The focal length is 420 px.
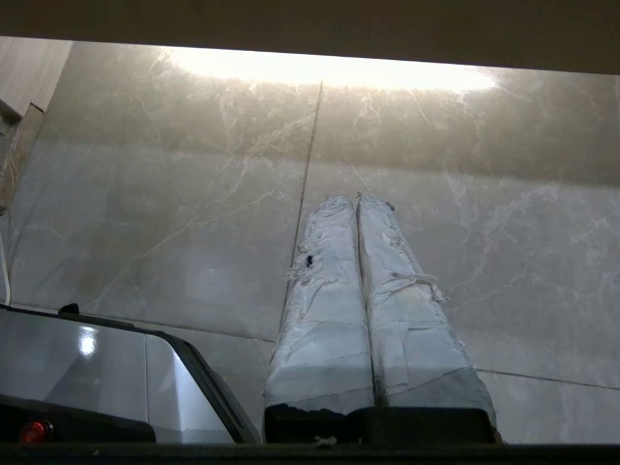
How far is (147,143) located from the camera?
795mm

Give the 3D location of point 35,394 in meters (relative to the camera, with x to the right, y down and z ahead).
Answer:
(-0.279, 0.165, 0.426)

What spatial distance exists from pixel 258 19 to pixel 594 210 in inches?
23.84

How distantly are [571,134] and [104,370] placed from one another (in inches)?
31.67

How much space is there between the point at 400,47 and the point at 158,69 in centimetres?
52.8

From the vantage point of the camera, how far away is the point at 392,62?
31.87 inches

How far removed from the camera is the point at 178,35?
596 mm

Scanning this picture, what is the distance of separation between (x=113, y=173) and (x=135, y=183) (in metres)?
0.051

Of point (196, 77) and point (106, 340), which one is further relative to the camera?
point (196, 77)

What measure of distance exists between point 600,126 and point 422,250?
1.325 feet

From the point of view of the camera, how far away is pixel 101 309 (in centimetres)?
69.7

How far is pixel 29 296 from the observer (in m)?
0.716

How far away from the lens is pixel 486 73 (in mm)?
793

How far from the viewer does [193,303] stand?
0.683m

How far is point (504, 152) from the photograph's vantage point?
0.727 metres

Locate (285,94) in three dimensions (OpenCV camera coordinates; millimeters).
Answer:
(-47, -264, 801)

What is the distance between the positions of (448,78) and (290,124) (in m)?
0.313

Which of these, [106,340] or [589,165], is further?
[589,165]

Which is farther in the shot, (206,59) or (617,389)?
(206,59)

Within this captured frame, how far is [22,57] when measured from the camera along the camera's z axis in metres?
0.770

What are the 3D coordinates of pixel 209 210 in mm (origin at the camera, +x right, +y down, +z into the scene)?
(-176, -39, 735)
